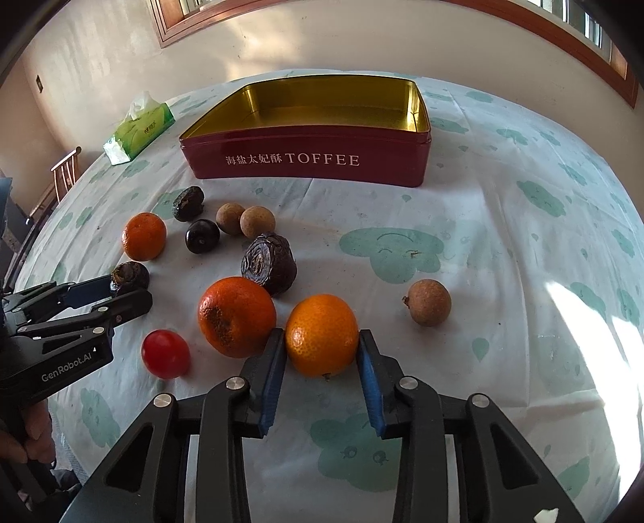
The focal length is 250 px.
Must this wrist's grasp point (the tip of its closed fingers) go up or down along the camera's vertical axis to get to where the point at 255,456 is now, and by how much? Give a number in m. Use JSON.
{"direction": "down", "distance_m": 0.059}

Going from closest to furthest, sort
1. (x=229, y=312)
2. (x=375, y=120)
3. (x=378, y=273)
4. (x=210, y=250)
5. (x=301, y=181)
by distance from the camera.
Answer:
(x=229, y=312), (x=378, y=273), (x=210, y=250), (x=301, y=181), (x=375, y=120)

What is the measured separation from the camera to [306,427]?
0.355 feet

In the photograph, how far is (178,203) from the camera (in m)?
0.177

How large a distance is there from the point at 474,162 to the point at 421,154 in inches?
3.86

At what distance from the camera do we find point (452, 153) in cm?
21.1

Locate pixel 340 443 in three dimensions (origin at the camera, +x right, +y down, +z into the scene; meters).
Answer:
(0.010, 0.084, 0.102)

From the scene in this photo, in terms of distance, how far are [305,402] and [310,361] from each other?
33 millimetres

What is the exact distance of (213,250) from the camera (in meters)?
0.173

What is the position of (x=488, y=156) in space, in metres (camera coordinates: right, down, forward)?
(0.186, -0.130, 0.207)

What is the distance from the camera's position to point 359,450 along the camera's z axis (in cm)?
9.9

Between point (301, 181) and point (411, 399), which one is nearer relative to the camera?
point (411, 399)

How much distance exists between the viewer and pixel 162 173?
25.6 centimetres

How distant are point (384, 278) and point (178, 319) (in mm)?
138

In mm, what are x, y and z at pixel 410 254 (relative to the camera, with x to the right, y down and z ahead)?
(58, -12, 154)

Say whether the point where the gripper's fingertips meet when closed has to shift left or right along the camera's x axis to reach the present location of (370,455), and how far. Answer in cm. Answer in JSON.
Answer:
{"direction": "right", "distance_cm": 2.4}

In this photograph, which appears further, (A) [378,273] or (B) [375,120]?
(B) [375,120]

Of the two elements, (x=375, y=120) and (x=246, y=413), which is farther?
(x=375, y=120)

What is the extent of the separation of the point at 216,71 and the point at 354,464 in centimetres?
97.9

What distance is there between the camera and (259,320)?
111mm

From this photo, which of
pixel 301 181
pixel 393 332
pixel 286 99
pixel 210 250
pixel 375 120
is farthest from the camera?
pixel 286 99

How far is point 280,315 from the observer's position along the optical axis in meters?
0.142

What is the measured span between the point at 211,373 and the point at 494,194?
0.261m

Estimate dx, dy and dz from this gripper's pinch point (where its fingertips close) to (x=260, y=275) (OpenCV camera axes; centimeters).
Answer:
(-3.4, -3.5, 0.4)

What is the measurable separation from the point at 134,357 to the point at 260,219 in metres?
0.136

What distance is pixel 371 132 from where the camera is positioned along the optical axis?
15.2 cm

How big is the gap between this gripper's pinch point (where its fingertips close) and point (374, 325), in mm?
30
